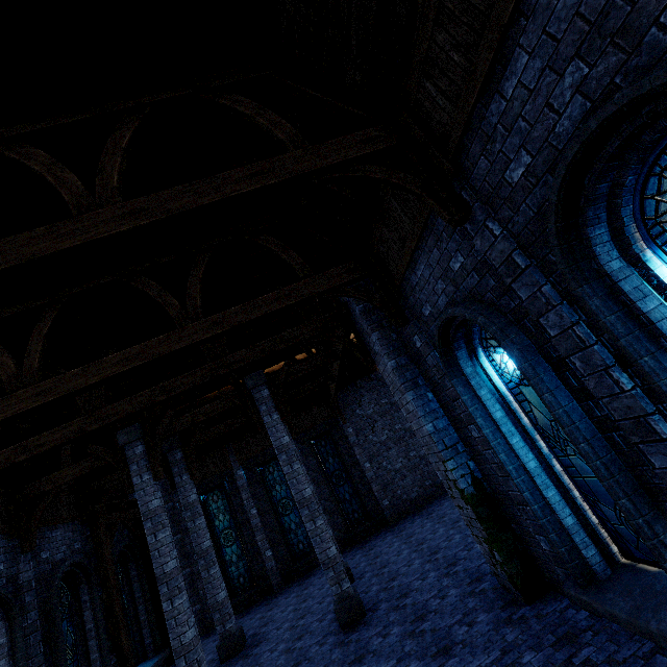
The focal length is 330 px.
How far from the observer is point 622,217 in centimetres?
287

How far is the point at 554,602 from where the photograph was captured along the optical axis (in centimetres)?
558

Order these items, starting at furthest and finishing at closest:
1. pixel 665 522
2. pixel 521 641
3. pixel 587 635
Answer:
1. pixel 521 641
2. pixel 587 635
3. pixel 665 522

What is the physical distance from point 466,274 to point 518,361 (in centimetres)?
136

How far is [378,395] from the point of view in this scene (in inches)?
742

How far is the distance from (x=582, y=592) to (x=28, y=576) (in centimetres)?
1273

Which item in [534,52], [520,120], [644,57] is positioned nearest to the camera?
[644,57]

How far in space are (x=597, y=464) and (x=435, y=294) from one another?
307cm

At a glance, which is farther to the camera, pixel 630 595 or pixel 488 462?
pixel 488 462

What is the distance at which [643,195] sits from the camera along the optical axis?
9.03 ft

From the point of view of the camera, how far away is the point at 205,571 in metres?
11.3

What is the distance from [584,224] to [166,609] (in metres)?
11.6

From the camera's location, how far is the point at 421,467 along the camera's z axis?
57.2 ft

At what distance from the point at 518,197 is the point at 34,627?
14026 millimetres

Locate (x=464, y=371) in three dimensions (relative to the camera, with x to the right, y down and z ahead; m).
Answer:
(2.18, 0.63, 5.57)

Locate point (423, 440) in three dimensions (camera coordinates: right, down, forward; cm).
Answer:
(201, 238, 744)

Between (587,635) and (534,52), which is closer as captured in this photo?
(534,52)

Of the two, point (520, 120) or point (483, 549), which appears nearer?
point (520, 120)

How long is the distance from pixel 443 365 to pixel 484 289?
1.70 metres

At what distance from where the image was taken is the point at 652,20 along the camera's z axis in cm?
204

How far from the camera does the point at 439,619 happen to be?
6789 mm

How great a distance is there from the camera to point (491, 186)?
3.63m

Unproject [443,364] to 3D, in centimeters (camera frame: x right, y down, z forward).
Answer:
(186, 52, 565)
